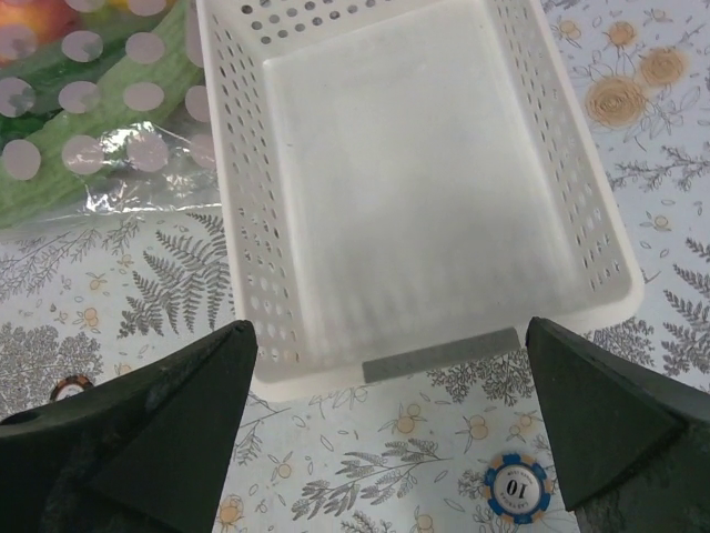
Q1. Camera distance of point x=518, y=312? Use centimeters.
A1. 30.9

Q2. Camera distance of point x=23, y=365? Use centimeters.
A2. 40.7

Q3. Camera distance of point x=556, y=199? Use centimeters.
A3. 31.6

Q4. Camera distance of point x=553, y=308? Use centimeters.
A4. 30.4

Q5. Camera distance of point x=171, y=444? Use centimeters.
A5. 9.8

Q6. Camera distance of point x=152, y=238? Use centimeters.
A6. 40.4

